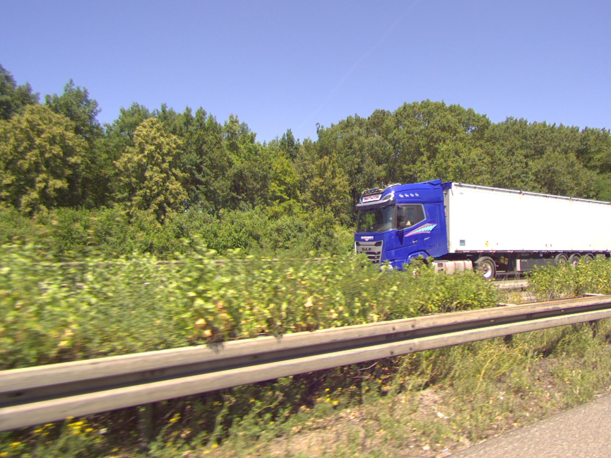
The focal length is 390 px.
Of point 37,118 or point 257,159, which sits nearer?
point 37,118

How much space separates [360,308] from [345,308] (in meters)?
0.13

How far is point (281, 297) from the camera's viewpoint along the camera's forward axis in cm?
310

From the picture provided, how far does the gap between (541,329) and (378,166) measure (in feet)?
180

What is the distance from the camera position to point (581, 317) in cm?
488

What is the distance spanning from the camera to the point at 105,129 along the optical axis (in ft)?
140

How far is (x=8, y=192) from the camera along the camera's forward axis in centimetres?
3108

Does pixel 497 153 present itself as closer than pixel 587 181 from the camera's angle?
Yes

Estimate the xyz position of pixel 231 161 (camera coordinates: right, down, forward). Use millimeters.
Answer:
(-8624, -7601, 46524)

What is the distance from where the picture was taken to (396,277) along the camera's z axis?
3707 mm

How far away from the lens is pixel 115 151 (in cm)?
4147

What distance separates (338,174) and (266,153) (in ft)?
32.7

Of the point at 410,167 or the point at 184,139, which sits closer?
the point at 184,139

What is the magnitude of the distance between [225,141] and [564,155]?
4675 centimetres

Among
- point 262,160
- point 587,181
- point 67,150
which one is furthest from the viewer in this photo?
point 587,181

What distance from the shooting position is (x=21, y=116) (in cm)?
3152

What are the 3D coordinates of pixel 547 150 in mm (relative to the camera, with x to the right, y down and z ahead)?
(34784, -10854, 53860)

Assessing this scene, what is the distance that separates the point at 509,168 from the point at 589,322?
49406 millimetres

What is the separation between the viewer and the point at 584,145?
2497 inches

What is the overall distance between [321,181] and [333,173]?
1794 millimetres

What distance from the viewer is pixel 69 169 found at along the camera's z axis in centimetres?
3326

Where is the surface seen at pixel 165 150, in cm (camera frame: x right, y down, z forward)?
(-1310, -709, 3758)

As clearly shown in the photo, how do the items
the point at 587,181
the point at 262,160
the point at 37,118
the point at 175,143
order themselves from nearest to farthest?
the point at 37,118
the point at 175,143
the point at 262,160
the point at 587,181
